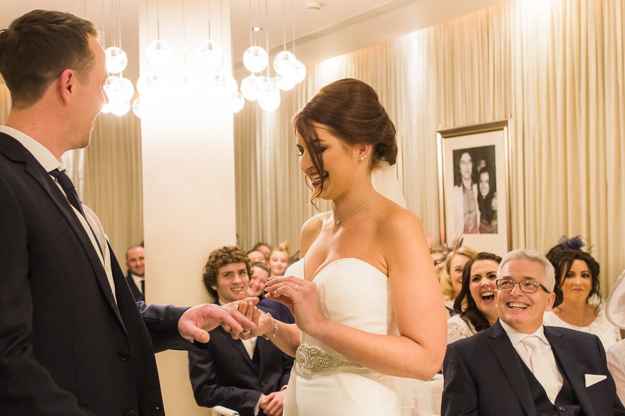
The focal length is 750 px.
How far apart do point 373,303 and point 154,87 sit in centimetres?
271

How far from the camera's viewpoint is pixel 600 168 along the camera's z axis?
6.38 metres

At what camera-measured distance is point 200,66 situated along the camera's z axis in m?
4.95

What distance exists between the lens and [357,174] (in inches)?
96.4

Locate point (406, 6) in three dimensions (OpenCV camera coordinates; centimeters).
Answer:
(87, -188, 698)

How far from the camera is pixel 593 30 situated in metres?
6.45

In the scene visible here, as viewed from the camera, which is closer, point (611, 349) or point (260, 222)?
point (611, 349)

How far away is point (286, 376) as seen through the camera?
4457 millimetres

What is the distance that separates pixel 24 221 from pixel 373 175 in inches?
52.2

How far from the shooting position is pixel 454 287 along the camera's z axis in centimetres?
567

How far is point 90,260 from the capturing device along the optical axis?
160cm

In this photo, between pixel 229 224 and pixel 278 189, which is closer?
pixel 229 224

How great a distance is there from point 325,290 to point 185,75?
2557 mm

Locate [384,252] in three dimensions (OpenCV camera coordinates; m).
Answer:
(0.22, 0.14, 2.33)

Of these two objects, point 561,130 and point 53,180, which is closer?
point 53,180

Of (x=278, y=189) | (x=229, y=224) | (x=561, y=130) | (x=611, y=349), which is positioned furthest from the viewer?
(x=278, y=189)

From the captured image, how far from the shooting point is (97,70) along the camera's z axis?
174 centimetres

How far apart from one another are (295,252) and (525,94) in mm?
3692

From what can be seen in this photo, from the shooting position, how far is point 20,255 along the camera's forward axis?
143cm

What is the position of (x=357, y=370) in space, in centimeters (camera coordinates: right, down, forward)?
(14, 51, 232)

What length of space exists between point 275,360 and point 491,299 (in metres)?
1.39

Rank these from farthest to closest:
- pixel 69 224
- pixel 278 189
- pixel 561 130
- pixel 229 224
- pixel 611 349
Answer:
pixel 278 189 > pixel 561 130 > pixel 229 224 > pixel 611 349 > pixel 69 224

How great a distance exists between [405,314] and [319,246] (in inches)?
19.3
